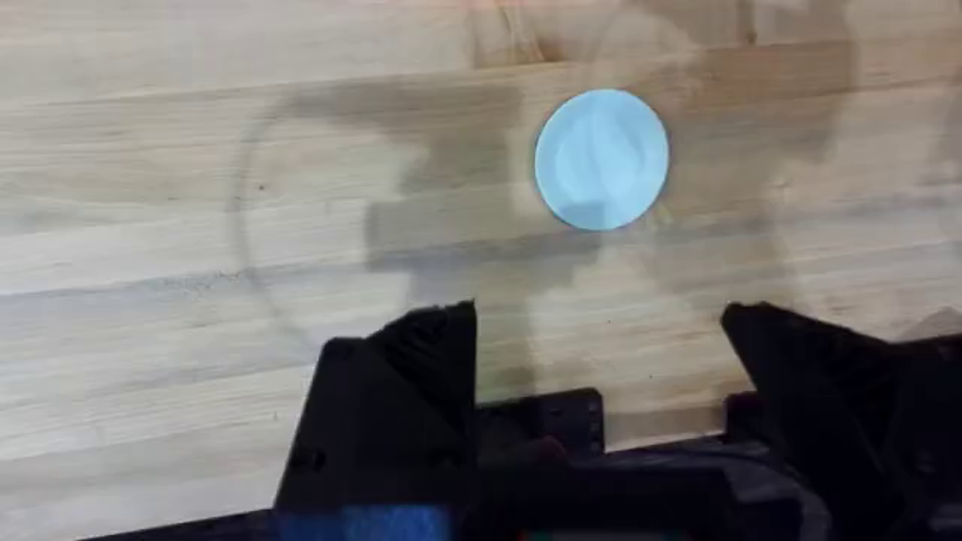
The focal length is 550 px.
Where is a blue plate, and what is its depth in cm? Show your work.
Position in the image: (603, 140)
Opposite edges: (602, 90), (602, 229)
Apparent size = 229 - 90 = 139 px
Real size ≈ 11.3 cm
Depth = focal length · real size / apparent size = 550 · 11.3 / 139 = 44.7 cm
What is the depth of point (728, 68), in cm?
45.9
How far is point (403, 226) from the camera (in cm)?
45.5
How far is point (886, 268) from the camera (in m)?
0.523
